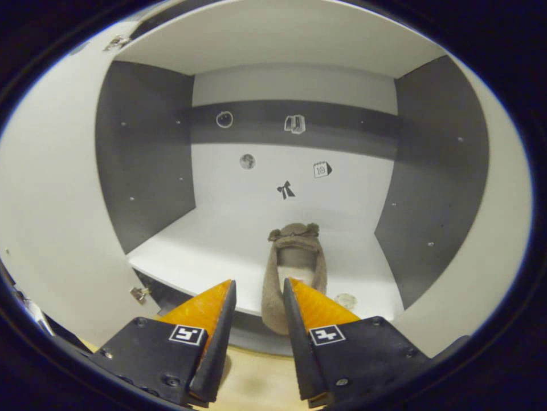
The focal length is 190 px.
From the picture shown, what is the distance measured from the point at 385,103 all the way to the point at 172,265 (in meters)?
0.662

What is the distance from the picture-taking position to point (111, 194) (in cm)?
23.3

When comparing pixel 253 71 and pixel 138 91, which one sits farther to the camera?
pixel 253 71

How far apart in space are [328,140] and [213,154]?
312mm

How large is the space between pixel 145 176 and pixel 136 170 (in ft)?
0.096

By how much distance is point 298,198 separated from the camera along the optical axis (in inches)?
19.89

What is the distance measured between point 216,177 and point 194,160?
83mm

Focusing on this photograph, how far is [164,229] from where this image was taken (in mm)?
397

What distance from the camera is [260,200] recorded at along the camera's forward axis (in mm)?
523

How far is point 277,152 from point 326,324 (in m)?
0.459

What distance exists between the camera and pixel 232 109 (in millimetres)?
438

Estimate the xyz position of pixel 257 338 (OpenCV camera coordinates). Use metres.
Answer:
(-0.031, 0.364, 0.334)

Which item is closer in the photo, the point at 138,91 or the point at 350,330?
the point at 350,330

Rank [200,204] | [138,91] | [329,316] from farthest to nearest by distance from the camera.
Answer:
[200,204]
[138,91]
[329,316]

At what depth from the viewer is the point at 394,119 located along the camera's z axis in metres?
0.357

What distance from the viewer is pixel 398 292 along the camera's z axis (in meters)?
0.245

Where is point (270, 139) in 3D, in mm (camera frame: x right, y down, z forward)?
(-6, -199, 462)

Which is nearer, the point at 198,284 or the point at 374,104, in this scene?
the point at 198,284

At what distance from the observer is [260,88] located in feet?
1.345

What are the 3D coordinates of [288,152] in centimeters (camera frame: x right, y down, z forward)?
(4.2, -16.0, 46.8)

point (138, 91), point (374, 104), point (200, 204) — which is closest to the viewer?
point (138, 91)

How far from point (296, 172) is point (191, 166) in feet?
0.959

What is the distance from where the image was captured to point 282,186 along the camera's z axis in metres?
0.501
